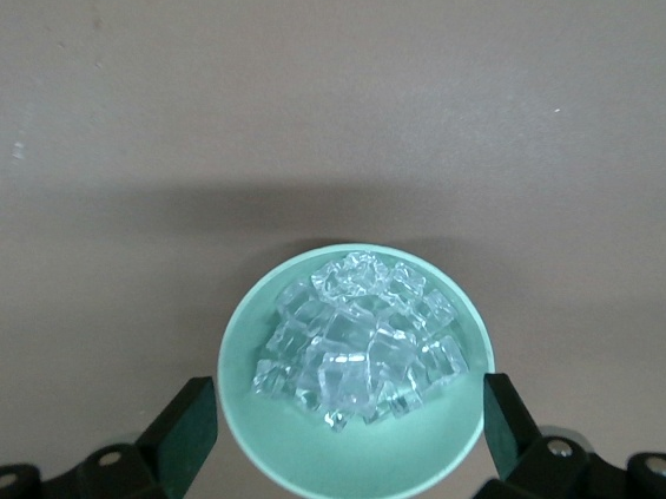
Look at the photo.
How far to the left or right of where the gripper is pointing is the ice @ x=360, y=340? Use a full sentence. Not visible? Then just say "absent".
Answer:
Measured sideways from the fingers, the position of the ice @ x=360, y=340 is 0.1 centimeters to the right.
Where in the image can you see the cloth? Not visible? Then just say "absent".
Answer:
absent
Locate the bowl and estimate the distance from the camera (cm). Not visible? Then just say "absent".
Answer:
x=354, y=457, 24.1 centimeters
